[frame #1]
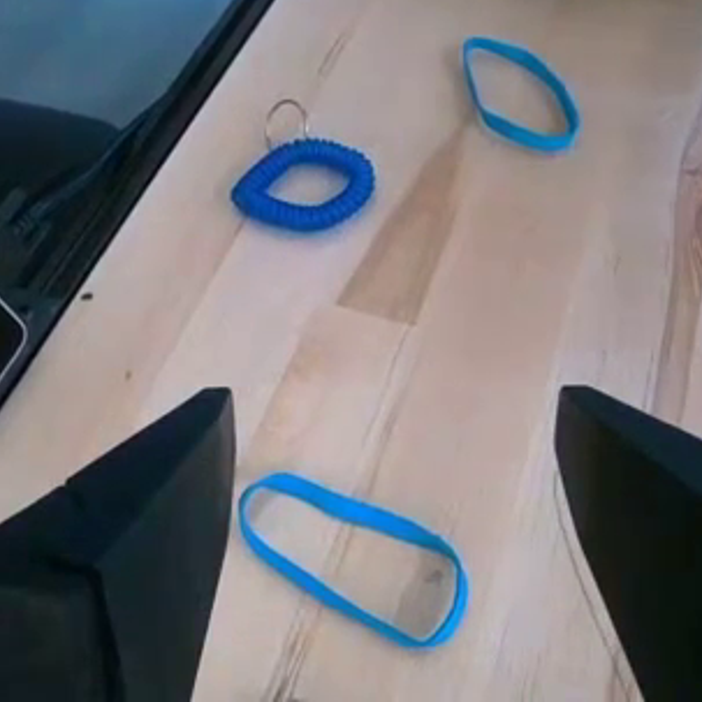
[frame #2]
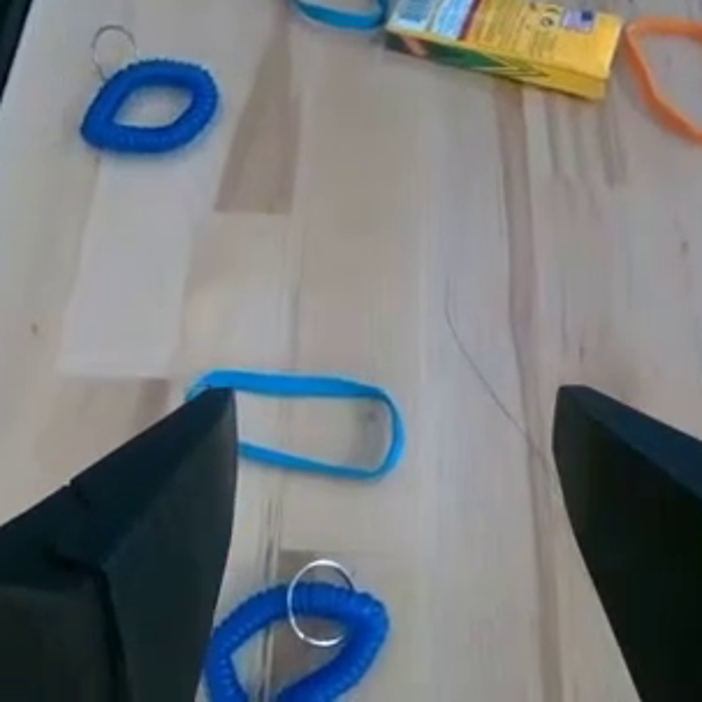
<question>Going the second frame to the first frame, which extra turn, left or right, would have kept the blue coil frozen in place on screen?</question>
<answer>right</answer>
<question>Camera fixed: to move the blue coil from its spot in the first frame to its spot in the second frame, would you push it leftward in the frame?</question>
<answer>yes</answer>
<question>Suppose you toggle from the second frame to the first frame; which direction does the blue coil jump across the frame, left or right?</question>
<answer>right</answer>
